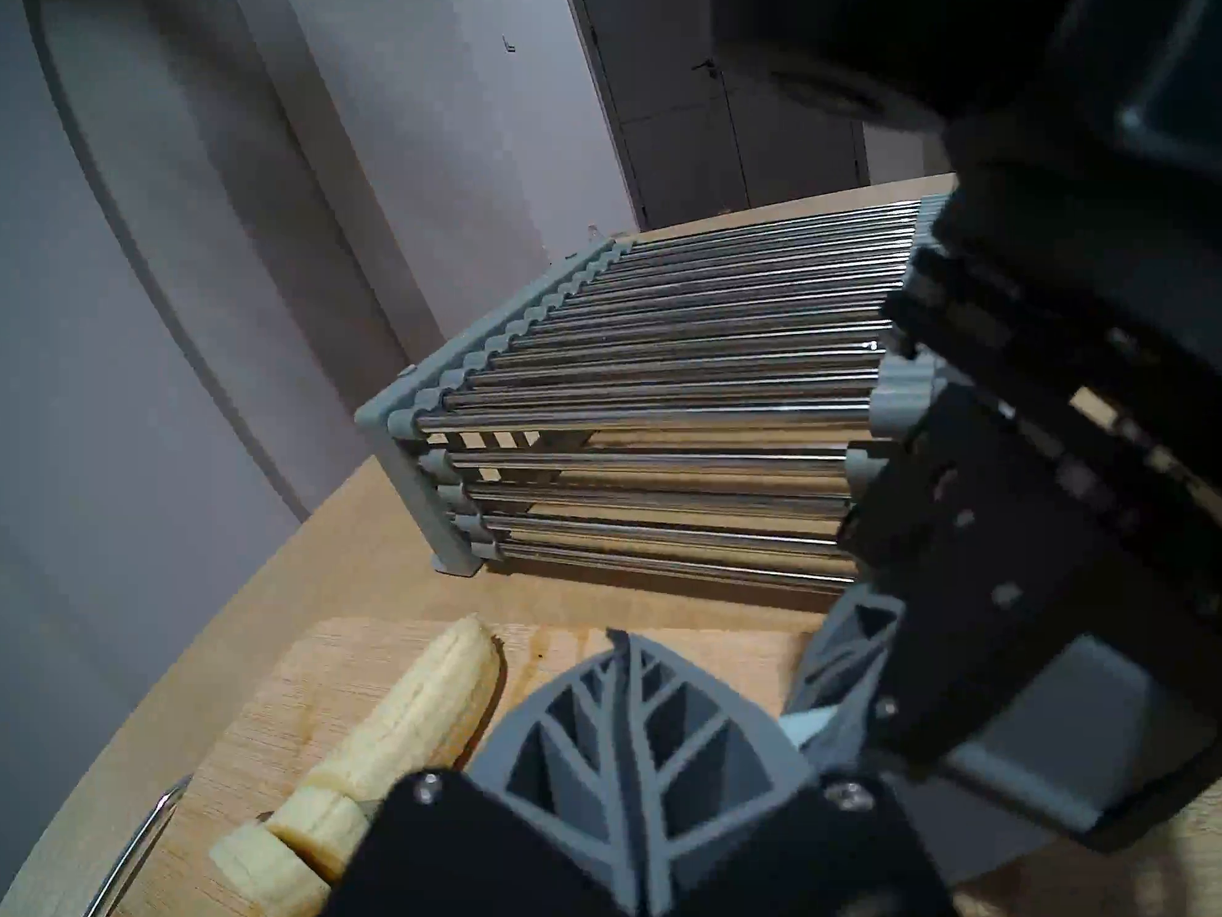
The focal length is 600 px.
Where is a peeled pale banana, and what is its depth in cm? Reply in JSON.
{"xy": [426, 719], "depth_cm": 16.7}
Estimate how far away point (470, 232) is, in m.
2.066
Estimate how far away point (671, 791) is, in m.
0.073
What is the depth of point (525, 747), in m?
0.082
